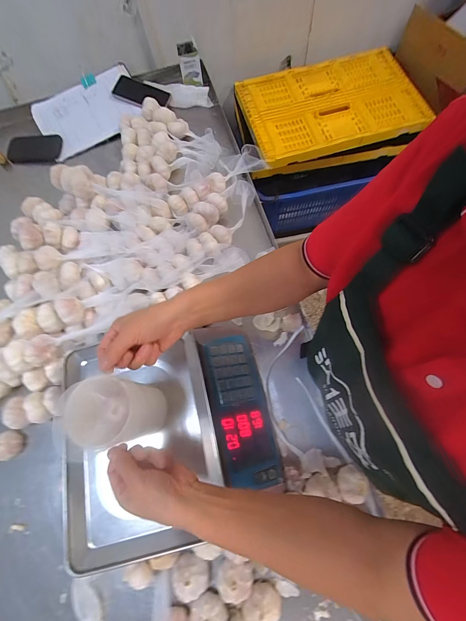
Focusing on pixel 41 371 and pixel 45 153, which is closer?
pixel 41 371

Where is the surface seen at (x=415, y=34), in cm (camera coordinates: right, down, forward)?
(62.5, -94.8, 94.7)

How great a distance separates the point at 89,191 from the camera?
0.653 meters

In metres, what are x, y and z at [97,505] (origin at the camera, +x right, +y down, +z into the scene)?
(-0.208, 0.300, 0.424)

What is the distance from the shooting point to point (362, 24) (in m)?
1.065

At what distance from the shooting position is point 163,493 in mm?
307

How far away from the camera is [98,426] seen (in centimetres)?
33.5

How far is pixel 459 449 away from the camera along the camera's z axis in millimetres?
202

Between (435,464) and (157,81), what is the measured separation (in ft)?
3.631

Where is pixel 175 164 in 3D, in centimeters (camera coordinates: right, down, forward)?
(-15.0, -38.1, 71.9)

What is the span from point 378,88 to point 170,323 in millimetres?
1156

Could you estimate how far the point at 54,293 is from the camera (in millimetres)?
553

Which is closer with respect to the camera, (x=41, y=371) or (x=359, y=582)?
(x=359, y=582)

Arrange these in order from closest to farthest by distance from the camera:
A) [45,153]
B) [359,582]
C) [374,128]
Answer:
[359,582] < [45,153] < [374,128]

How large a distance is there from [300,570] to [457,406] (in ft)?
0.705

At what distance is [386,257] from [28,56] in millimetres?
1301

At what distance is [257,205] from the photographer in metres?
0.702

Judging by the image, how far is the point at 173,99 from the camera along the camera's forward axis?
82.4 centimetres

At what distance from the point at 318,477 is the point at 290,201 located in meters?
0.929

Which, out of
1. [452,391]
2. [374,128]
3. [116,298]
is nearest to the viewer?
[452,391]

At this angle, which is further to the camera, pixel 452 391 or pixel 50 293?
pixel 50 293

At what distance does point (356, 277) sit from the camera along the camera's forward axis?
291mm

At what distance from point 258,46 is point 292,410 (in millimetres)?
1331
